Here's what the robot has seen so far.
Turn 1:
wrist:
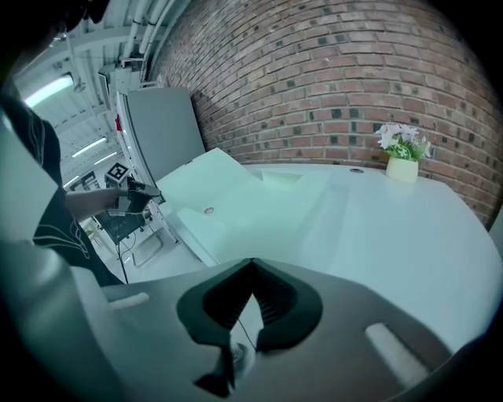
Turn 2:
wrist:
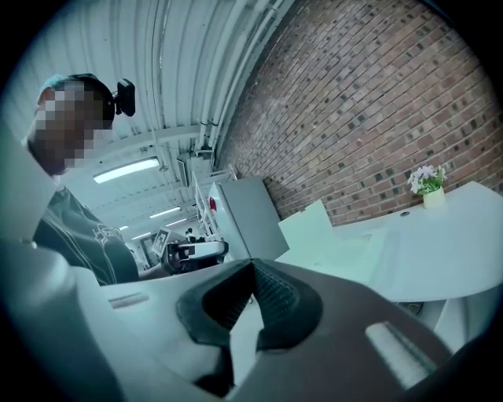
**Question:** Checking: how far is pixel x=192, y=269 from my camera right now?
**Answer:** 0.214 m

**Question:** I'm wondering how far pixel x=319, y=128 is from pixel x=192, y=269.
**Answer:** 1.040 m

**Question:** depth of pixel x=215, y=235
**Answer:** 1.496 m

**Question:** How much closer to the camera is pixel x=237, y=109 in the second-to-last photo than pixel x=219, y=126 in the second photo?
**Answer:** 0.930 m

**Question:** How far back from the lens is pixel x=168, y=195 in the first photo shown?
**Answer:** 0.371 m

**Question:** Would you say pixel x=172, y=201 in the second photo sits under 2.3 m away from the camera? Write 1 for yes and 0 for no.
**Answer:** 0

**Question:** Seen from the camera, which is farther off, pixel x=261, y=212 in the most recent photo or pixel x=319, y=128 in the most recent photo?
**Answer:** pixel x=261, y=212 in the most recent photo

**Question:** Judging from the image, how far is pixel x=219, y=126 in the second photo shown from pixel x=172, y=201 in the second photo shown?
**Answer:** 3.398 m

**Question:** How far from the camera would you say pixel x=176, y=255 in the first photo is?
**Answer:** 1.153 m

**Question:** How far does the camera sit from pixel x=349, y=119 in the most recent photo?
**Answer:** 0.525 m

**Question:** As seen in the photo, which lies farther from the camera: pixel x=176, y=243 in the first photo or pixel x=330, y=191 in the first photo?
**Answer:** pixel x=176, y=243 in the first photo

